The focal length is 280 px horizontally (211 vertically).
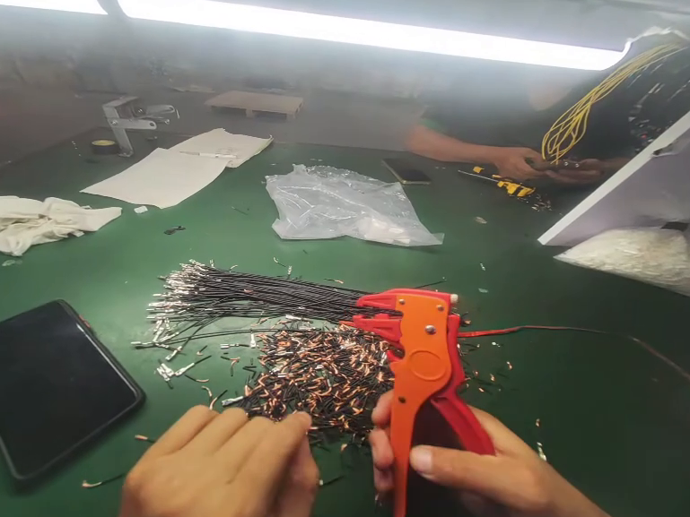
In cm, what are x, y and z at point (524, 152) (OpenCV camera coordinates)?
(41.2, -32.8, 66.0)

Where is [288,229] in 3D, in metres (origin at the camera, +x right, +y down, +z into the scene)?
(-0.085, -0.060, 0.413)

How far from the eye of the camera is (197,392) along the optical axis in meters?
0.25

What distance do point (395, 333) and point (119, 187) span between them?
549 mm

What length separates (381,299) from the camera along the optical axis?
0.740ft

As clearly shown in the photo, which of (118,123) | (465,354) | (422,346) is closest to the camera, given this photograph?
(422,346)

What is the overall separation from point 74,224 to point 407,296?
430 millimetres

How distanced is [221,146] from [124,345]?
23.99 inches

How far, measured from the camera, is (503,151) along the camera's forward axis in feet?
2.20

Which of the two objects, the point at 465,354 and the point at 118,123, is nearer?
the point at 465,354

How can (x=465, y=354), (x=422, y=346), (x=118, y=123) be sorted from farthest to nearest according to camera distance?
1. (x=118, y=123)
2. (x=465, y=354)
3. (x=422, y=346)

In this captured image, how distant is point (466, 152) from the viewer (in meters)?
0.71

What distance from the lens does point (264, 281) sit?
0.34 m

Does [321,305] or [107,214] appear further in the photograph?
[107,214]

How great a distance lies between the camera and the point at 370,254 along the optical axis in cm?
43.0

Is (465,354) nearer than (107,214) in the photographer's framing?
Yes

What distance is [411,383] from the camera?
20.5 cm

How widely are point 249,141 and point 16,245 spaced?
0.54 m

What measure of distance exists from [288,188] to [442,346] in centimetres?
36.9

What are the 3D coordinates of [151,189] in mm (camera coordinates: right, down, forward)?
(-343, -162, 456)

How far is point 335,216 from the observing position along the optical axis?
0.42 metres

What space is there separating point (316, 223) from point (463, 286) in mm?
233

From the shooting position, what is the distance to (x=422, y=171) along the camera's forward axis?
705mm
